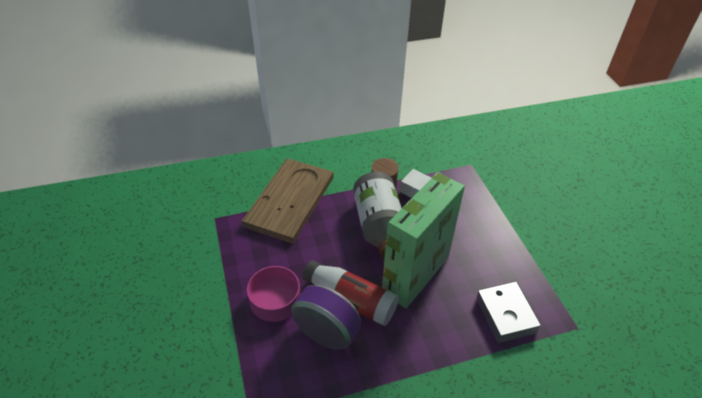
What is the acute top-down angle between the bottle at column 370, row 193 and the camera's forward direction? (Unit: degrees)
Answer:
10
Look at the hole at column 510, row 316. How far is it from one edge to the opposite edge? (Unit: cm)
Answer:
1.9
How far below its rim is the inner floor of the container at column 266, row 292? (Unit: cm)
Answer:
2.2
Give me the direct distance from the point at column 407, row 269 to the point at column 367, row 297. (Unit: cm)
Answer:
6.7
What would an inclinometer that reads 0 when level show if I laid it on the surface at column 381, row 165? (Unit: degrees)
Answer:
0
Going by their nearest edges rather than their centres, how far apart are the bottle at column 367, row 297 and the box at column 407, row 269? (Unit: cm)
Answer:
0.5
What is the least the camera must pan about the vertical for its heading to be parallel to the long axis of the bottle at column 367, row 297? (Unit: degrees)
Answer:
61
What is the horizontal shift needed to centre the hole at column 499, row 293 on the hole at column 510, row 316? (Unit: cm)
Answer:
3.6
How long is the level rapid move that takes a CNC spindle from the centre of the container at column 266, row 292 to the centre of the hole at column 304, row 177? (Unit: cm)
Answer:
22.2
